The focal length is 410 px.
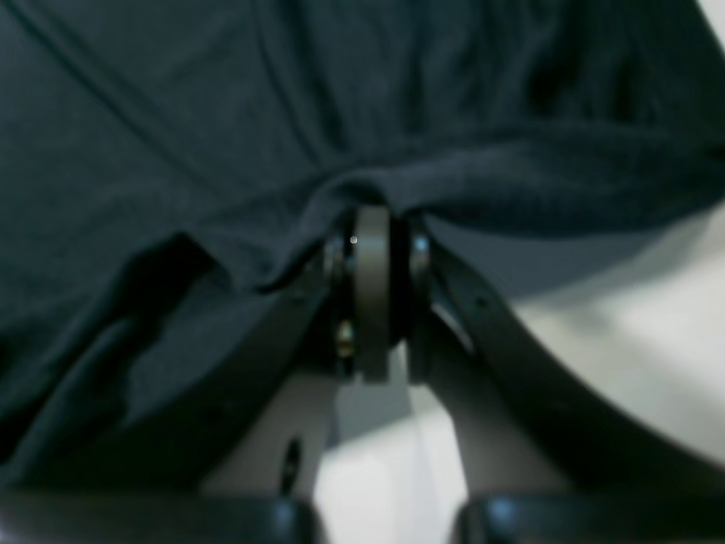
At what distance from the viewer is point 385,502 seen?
0.461 ft

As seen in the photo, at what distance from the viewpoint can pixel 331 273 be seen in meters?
0.094

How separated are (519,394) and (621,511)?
0.024m

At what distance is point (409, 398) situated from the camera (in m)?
0.145

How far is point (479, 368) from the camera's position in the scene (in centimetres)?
6.8

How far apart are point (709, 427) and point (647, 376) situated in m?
0.024

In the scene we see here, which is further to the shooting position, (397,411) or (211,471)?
(397,411)

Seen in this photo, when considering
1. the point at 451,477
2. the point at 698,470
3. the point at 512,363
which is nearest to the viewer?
the point at 698,470

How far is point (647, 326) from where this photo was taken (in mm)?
133

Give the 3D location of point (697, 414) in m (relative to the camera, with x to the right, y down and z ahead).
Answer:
(0.109, 0.046, 0.126)

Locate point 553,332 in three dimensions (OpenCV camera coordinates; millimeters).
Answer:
(66, 21, 138)

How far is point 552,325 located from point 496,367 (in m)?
0.085

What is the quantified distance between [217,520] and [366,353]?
0.063m

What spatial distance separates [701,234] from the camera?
0.134m

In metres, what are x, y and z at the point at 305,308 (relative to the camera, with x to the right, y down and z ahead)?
(-0.011, 0.007, 0.083)

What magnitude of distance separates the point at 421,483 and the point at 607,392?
7.0cm

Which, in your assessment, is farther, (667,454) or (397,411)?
(397,411)

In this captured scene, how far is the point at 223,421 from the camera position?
0.057 metres

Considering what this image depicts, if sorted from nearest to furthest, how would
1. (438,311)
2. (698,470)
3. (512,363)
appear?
(698,470), (512,363), (438,311)

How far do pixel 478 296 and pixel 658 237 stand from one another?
0.097m

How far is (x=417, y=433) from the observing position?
14.2 cm

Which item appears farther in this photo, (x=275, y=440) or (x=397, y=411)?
(x=397, y=411)

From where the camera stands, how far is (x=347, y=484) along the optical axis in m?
0.144
